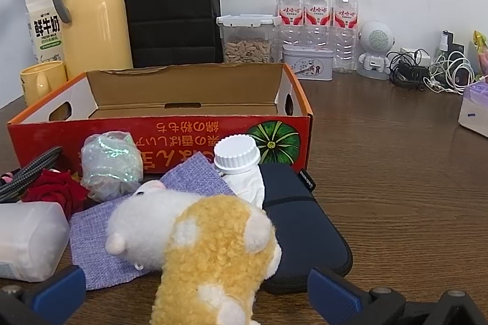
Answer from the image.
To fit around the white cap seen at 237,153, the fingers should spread 3.8cm.
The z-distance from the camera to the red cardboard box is 32.1cm.
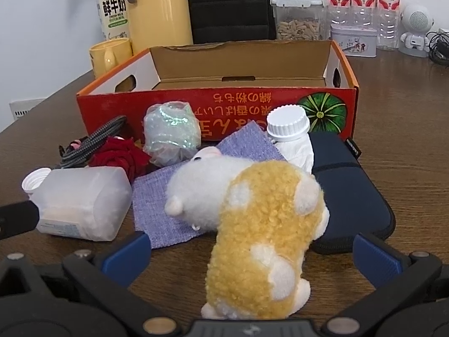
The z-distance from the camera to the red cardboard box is 30.4cm.
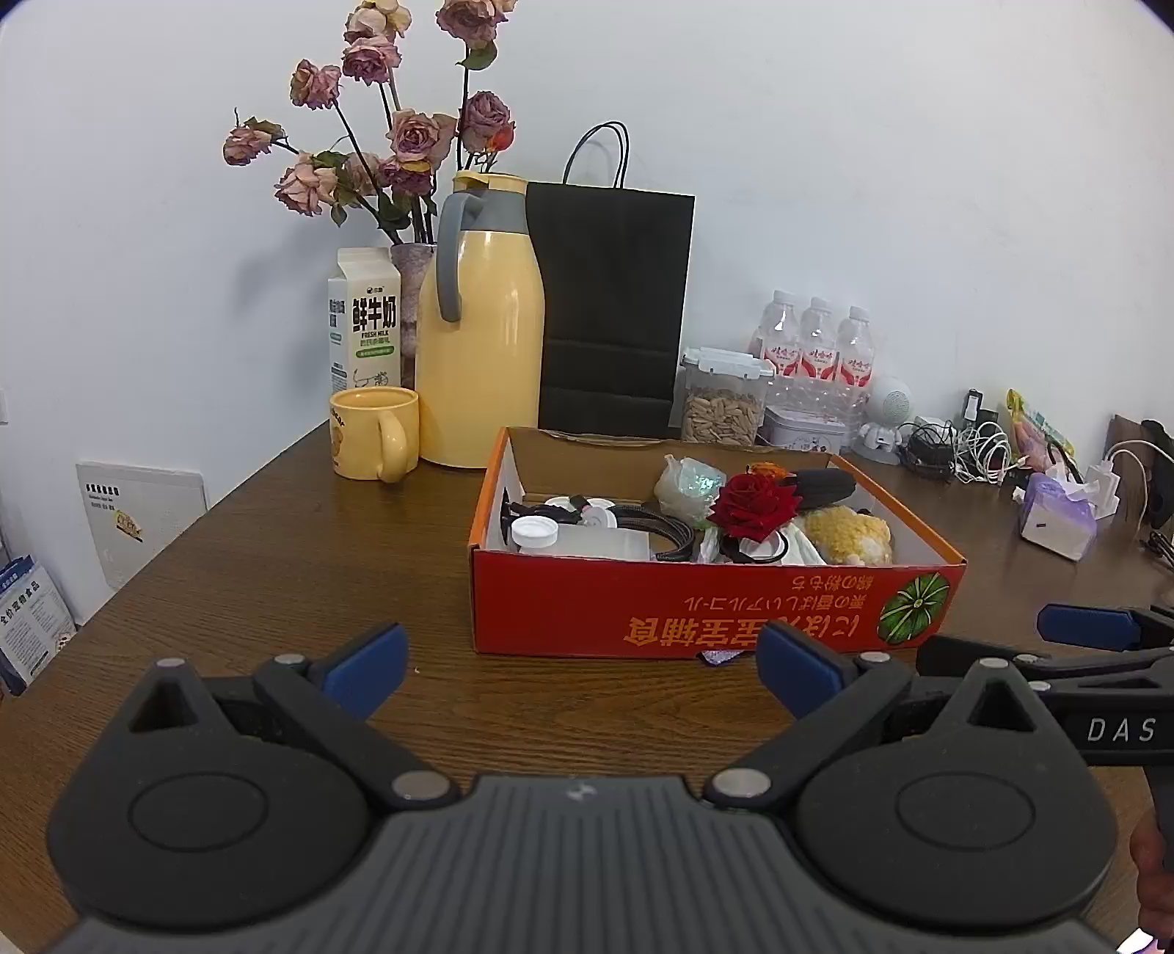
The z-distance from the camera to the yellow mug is 49.6cm.
